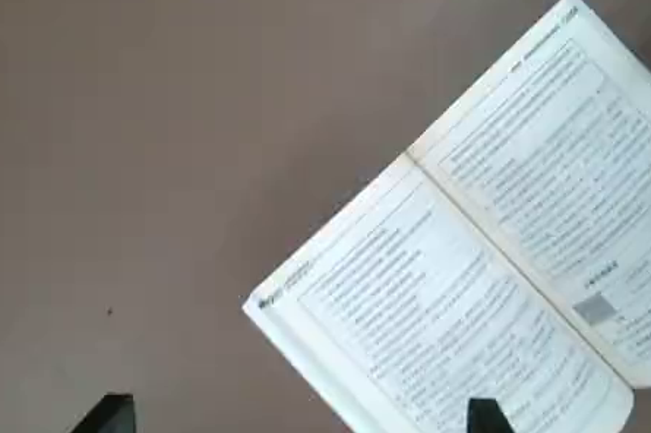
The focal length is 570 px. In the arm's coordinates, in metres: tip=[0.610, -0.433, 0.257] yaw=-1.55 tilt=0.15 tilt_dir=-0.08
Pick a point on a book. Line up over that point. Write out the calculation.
Book: at (522, 243)
Where the gripper would land: (323, 304)
Error right in the image ≈ 0.140 m
Error up in the image ≈ 0.039 m
Image right, in the arm's axes = (cos(yaw), sin(yaw)) = (cos(-1.55), sin(-1.55)) = (0.021, -1.000)
Image up, in the arm's axes = (-sin(yaw), cos(yaw)) = (1.000, 0.021)
Move = error right × image right + error up × image up = 0.140 × (0.021, -1.000) + 0.039 × (1.000, 0.021) = (0.042, -0.139) m
New position = tip + move = (0.610, -0.433) + (0.042, -0.139) = (0.652, -0.572) m
Distance to move = √(0.042² + (-0.139)²) = 0.145 m
Lined up to begin with (within 0.02 m)? 0.145 ≥ 0.02, so no
